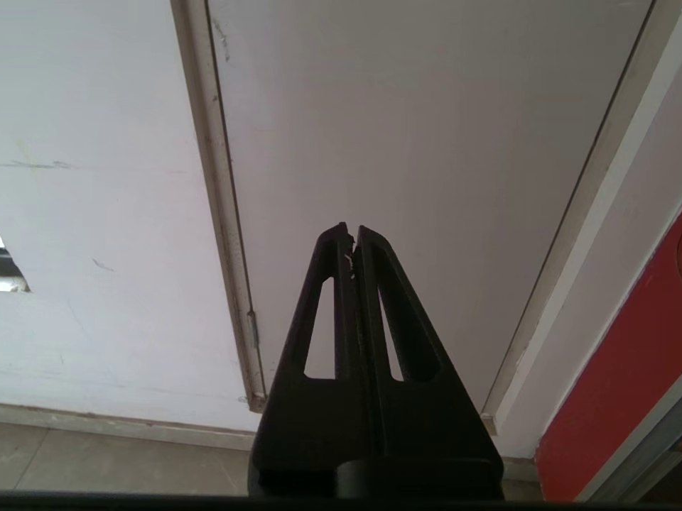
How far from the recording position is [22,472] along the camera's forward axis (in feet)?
3.601

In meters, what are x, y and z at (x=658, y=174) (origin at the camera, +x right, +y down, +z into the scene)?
(0.401, -0.102, 0.618)

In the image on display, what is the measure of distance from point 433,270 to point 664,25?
428mm

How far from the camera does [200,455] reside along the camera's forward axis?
1147 mm

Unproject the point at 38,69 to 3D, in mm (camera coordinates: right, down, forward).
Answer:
(-394, -242, 578)

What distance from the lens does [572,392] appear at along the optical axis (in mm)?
903

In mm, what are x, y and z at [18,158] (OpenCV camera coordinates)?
(-485, -146, 664)

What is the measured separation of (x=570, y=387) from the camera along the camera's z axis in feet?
2.964

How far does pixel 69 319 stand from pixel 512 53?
2.955 feet

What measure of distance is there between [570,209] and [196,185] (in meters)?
0.552

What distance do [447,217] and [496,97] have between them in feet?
0.622

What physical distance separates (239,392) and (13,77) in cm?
72.9

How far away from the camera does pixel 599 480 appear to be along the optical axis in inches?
30.91

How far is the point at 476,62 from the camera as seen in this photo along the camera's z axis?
22.77 inches

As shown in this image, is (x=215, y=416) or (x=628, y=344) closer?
(x=628, y=344)

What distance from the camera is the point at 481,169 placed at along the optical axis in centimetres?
67.0

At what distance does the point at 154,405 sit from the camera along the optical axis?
108.5 cm

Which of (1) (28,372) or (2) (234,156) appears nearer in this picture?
(2) (234,156)

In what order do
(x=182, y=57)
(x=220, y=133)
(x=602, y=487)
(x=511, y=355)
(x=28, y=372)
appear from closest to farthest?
(x=182, y=57), (x=220, y=133), (x=602, y=487), (x=511, y=355), (x=28, y=372)

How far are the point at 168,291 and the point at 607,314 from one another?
2.457 ft

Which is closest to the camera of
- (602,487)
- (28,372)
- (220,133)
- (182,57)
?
(182,57)

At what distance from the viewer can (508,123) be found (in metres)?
0.624

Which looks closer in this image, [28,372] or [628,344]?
[628,344]
